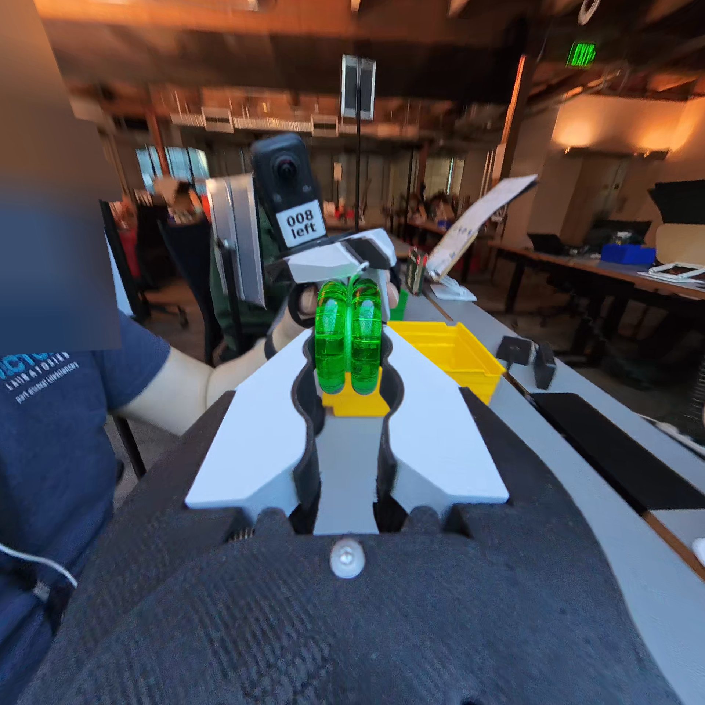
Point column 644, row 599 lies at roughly 28.2 cm from the camera.
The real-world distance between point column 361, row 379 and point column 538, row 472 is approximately 7.1 cm.
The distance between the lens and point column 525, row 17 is 373.9 cm.
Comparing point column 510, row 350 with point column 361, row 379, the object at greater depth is point column 510, row 350.
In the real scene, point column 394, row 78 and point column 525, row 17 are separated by 169.9 cm, point to point.
